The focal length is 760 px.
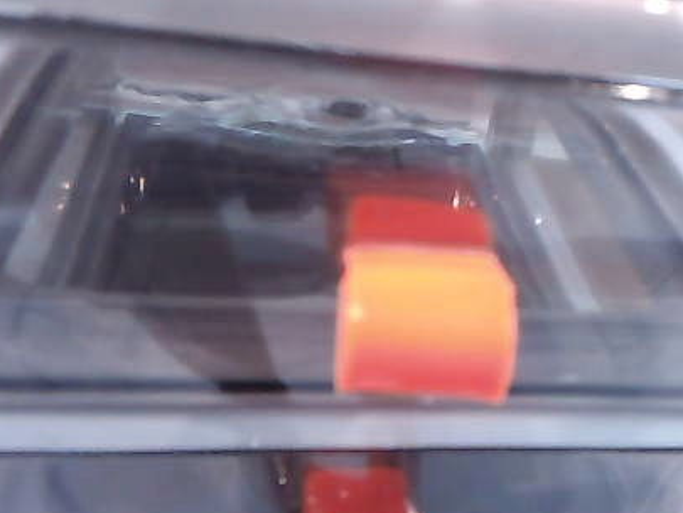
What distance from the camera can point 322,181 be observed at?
9.6 cm

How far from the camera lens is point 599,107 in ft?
0.295

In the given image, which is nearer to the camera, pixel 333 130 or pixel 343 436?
pixel 333 130

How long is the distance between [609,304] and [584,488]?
0.154 ft

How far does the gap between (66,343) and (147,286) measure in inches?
0.58

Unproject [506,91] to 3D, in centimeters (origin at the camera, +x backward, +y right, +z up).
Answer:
(-8.9, 2.0, 2.0)

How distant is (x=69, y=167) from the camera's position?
9.7 cm

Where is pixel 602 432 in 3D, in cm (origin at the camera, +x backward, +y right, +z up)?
(-10.8, 3.8, -2.6)

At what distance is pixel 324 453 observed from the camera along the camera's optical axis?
12.0 centimetres

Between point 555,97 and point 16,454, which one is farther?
point 16,454

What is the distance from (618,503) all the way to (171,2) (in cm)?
10.4

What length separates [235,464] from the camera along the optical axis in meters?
0.122

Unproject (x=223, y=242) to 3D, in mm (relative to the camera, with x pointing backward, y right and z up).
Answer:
(-101, -15, 2)

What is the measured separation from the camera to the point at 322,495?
118 millimetres

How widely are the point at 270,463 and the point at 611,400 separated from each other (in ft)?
0.175

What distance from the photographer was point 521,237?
0.100m

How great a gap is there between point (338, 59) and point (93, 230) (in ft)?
0.127

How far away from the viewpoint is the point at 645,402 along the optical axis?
0.322 feet

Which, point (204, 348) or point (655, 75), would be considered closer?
point (655, 75)

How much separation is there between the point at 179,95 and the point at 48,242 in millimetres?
27

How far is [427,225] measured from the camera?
0.094 metres
